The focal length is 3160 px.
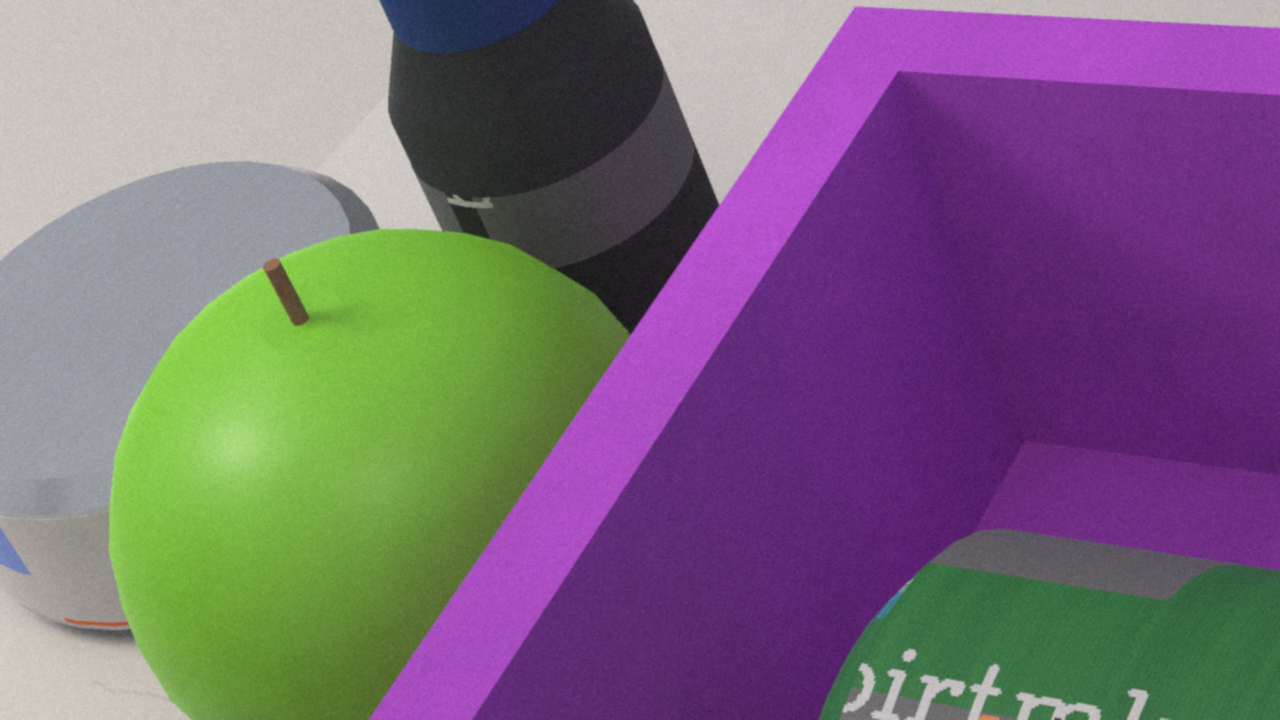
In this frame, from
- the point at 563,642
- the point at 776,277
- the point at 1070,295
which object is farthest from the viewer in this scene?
the point at 1070,295

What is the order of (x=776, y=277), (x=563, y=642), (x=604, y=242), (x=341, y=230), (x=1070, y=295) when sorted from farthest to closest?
1. (x=341, y=230)
2. (x=604, y=242)
3. (x=1070, y=295)
4. (x=776, y=277)
5. (x=563, y=642)

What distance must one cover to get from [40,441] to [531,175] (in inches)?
3.66

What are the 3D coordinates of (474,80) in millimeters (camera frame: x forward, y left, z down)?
(473, 25, -42)

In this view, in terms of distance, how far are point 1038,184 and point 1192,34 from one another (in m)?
0.032

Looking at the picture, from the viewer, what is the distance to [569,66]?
0.474 meters

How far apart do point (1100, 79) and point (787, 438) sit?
2.48 inches

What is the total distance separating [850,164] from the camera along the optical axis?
0.426 meters

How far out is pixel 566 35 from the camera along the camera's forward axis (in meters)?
0.474

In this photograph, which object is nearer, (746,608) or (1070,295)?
(746,608)

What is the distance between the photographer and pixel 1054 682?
0.340 metres

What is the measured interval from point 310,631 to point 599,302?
0.222 feet

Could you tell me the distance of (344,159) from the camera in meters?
0.601

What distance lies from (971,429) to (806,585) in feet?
0.159

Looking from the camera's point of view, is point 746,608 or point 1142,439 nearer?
point 746,608

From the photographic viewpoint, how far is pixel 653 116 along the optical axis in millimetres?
486

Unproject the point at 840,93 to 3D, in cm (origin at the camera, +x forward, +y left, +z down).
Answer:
(43.5, -2.8, -3.7)

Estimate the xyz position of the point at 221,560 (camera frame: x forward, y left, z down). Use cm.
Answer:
(42.1, 5.6, 2.7)

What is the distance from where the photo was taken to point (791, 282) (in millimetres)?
416

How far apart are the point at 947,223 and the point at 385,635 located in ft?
0.332

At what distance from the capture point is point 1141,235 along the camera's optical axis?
1.424ft

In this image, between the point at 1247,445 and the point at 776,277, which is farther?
the point at 1247,445

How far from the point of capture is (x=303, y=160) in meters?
0.611
